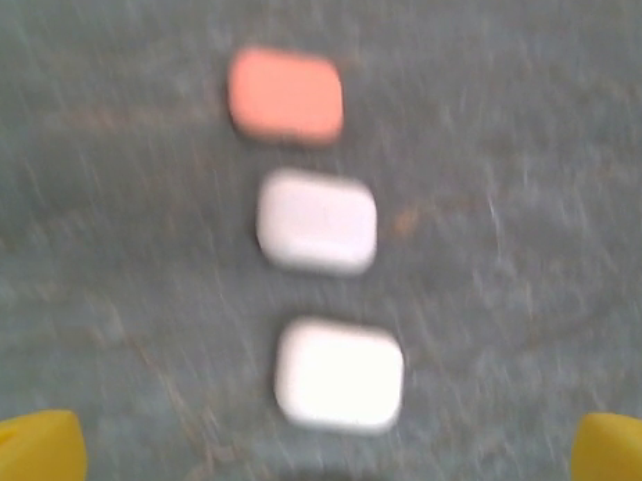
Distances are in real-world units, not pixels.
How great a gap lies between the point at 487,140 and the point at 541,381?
14.6cm

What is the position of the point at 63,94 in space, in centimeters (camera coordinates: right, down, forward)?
(-12.2, -6.9, 25.6)

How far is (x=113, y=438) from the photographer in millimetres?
221

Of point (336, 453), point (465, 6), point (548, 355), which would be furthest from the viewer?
point (465, 6)

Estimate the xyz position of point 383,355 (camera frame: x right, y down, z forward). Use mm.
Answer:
(29, 52, 249)

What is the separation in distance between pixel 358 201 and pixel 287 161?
0.147ft

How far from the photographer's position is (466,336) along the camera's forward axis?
29.1cm

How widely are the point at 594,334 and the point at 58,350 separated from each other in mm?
287

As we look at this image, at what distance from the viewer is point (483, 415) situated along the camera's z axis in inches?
11.06

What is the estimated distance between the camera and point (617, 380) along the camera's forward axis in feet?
1.041

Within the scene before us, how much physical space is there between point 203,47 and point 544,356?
25.2 centimetres

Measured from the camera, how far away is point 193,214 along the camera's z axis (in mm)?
260

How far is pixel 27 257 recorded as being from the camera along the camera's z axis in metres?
0.230

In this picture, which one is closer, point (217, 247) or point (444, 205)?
point (217, 247)

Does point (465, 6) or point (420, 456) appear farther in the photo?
point (465, 6)

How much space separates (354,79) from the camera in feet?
1.038

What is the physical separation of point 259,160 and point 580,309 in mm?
207

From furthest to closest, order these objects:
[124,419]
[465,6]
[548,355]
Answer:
[465,6] → [548,355] → [124,419]

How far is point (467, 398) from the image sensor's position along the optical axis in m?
0.281

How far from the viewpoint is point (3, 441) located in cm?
8.0

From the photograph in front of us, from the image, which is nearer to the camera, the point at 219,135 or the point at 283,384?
the point at 283,384

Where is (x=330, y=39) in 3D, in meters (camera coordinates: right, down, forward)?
(0.006, -0.118, 0.320)

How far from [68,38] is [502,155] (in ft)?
0.827
